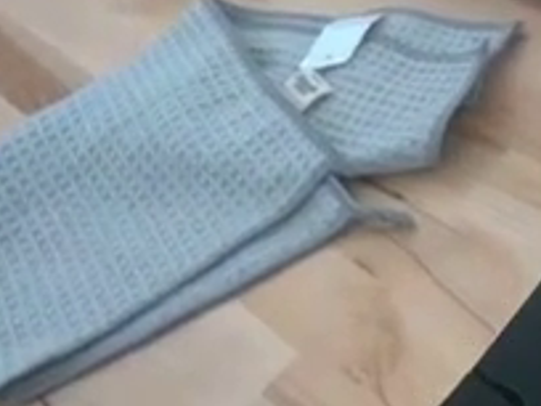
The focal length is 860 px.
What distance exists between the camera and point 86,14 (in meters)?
0.614

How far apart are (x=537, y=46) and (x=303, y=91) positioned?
121 millimetres

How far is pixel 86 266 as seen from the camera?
436 mm

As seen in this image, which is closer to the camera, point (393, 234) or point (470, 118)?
point (393, 234)

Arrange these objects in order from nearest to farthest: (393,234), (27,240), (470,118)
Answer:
(393,234)
(470,118)
(27,240)

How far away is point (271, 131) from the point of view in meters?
0.425

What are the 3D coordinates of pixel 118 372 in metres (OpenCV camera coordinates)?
(-0.060, 0.070, 0.392)

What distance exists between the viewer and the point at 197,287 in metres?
0.401

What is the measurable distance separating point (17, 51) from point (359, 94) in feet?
0.910

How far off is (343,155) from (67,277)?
13.9 centimetres

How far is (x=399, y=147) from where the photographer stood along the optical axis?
1.278ft

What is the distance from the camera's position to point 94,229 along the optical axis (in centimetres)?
44.9

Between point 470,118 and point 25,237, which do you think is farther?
point 25,237

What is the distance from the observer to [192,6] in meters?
0.520

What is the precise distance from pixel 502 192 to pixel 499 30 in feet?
0.347

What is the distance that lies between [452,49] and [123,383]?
21.9 cm

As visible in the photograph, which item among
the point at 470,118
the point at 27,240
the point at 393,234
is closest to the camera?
the point at 393,234

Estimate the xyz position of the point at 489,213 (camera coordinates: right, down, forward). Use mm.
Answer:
(94, 5, 367)

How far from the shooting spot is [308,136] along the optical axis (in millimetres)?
415

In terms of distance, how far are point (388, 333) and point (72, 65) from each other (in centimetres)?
31.1

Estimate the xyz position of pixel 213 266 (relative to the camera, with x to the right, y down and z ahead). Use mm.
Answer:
(-23, 28, 406)

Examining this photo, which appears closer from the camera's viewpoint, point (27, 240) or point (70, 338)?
point (70, 338)

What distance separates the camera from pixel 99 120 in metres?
0.475
